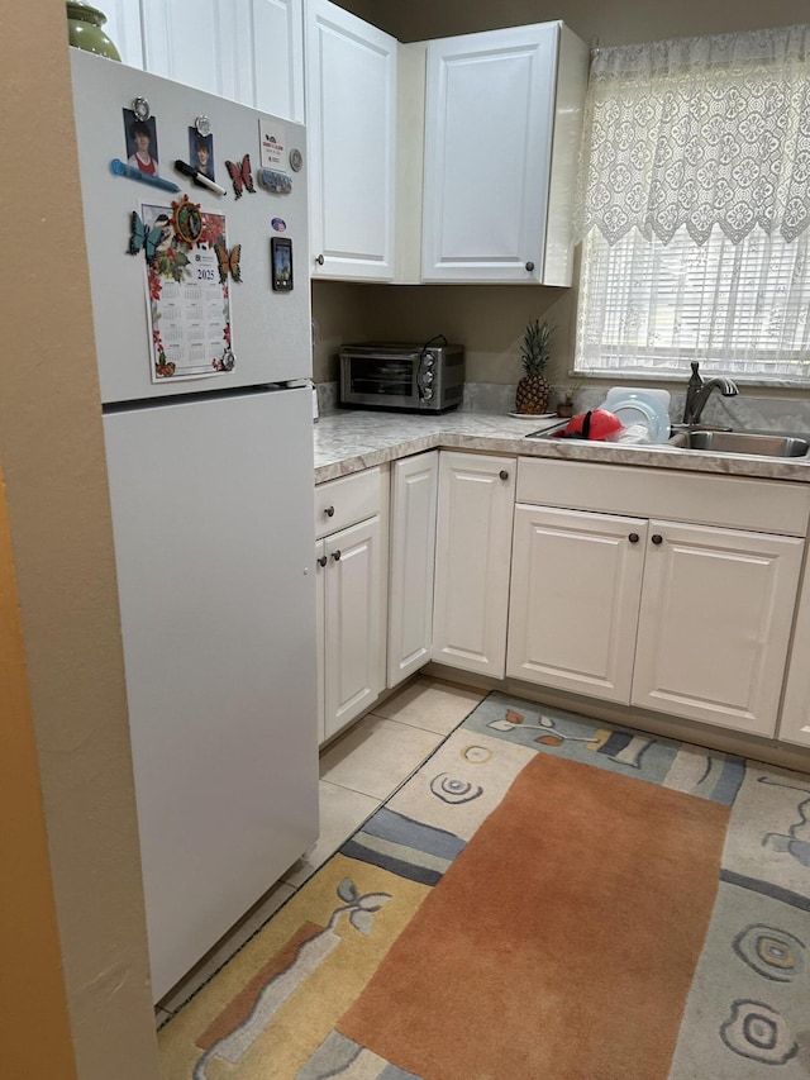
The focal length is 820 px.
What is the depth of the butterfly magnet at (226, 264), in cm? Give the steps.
Edges: (223, 240), (224, 282)
Actual span ≈ 7.3 cm
Span in pixels = √((224 − 223)² + (282 − 240)²) = 42 px
Depth = focal length × actual span / span in pixels = 820 × 7.3 / 42 = 142.5 cm
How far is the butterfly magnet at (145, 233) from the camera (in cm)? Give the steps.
Edges: (135, 211), (135, 256)
Actual span ≈ 7.0 cm
Span in pixels = 256 − 211 = 45 px
Depth = focal length × actual span / span in pixels = 820 × 7.0 / 45 = 127.6 cm
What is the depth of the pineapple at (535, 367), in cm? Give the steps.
Edges: (536, 319), (535, 416)
Actual span ≈ 35.9 cm
Span in pixels = √((536 − 535)² + (416 − 319)²) = 97 px
Depth = focal length × actual span / span in pixels = 820 × 35.9 / 97 = 303.5 cm
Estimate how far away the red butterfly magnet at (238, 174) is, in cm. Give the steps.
Edges: (228, 160), (240, 198)
Actual span ≈ 7.0 cm
Span in pixels = √((240 − 228)² + (198 − 160)²) = 40 px
Depth = focal length × actual span / span in pixels = 820 × 7.0 / 40 = 143.5 cm
